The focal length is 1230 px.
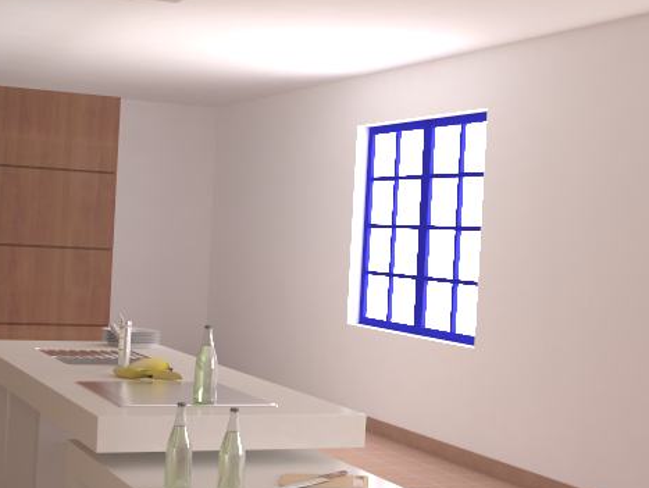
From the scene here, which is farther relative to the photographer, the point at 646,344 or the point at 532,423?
the point at 532,423

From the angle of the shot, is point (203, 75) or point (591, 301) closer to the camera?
point (591, 301)

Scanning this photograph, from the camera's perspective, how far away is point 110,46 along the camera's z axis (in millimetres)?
8027

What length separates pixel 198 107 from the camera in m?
11.6

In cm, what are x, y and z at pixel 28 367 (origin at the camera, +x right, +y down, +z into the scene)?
(-106, 44, 437)

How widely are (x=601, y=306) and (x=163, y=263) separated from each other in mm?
5902

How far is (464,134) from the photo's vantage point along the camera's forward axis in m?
7.82

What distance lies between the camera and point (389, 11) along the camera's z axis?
20.9 ft

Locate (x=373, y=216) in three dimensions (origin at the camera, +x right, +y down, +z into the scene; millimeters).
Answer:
(352, -202, 9007)

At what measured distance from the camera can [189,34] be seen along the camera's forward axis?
7.37 m

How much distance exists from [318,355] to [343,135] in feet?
5.48

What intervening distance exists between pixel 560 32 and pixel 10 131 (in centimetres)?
298

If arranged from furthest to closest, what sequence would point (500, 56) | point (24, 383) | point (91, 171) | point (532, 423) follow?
point (500, 56) → point (532, 423) → point (91, 171) → point (24, 383)

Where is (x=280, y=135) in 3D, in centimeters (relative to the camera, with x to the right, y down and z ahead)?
(-37, -90, 1023)

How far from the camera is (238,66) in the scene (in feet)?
28.4

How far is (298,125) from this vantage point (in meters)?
9.91

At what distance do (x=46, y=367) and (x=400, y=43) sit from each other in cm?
369

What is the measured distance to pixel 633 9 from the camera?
237 inches

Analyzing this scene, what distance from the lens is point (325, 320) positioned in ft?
30.4

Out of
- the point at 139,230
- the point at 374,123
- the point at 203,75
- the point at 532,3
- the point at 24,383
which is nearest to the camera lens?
the point at 24,383

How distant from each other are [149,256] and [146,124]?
1.22 metres

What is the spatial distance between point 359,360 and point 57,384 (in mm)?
4924
